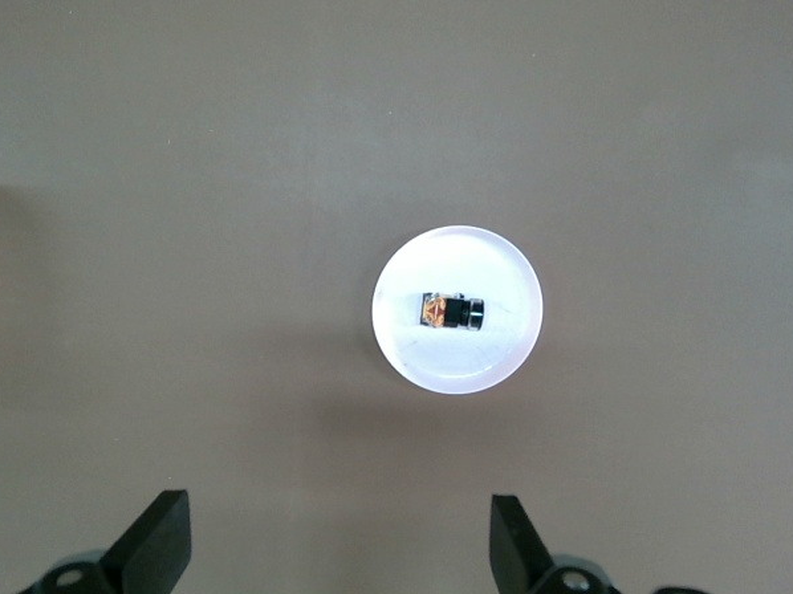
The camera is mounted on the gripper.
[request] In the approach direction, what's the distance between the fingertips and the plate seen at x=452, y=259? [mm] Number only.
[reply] 412
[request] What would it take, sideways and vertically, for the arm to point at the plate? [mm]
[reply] right by 96 / up by 80
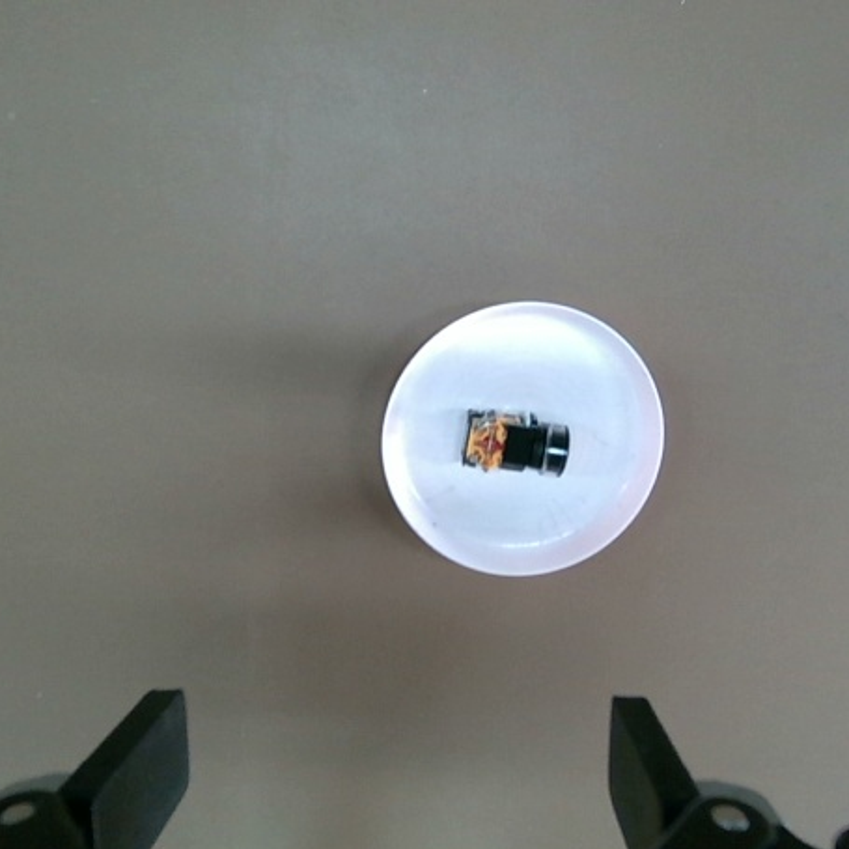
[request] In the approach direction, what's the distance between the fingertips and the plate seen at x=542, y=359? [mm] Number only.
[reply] 318
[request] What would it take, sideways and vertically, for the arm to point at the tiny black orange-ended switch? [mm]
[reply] right by 47 / up by 33
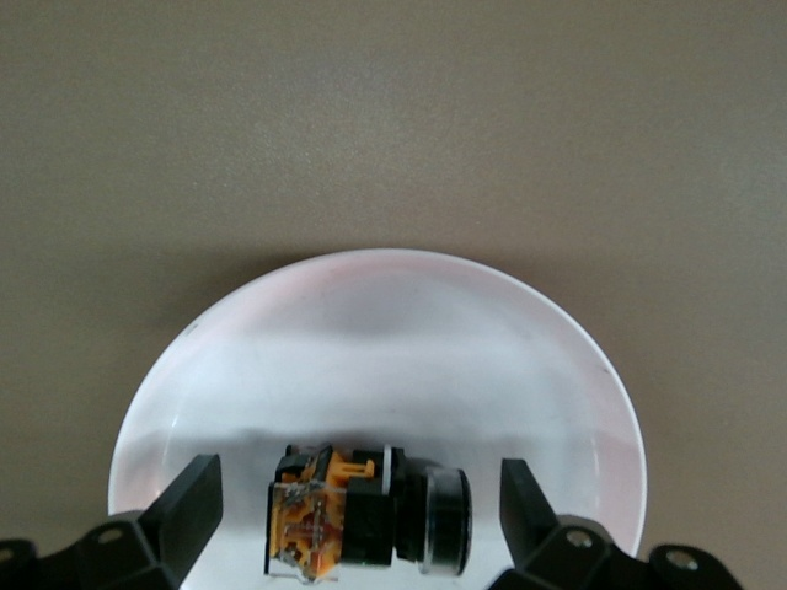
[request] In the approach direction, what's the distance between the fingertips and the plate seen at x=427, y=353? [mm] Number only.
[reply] 12
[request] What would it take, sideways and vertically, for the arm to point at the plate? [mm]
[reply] right by 22 / up by 38
